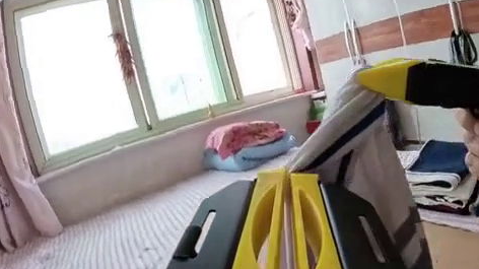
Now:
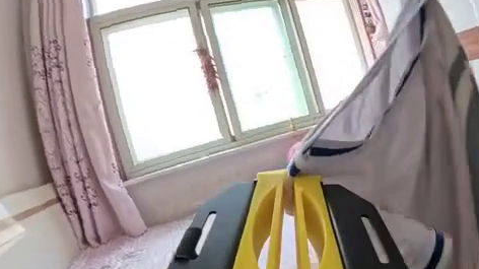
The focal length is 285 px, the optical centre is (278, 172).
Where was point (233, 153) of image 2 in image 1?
[149, 143]
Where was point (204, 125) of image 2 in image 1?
[118, 115]
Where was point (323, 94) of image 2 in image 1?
[241, 81]
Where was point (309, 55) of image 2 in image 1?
[228, 41]
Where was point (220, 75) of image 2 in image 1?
[136, 61]
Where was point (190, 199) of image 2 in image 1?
[104, 194]
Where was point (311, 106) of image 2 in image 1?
[228, 92]
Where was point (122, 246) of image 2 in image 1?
[39, 248]
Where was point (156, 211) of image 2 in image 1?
[71, 209]
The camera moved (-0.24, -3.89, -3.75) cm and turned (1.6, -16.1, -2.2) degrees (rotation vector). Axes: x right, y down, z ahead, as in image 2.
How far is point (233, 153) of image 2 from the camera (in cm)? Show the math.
Match in image 1: (149, 143)
Lens distortion: too large to triangulate
Depth by eye ≈ 220.8 cm
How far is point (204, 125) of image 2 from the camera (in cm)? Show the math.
Match in image 1: (118, 115)
Lens distortion: too large to triangulate
Depth by eye ≈ 239.5 cm
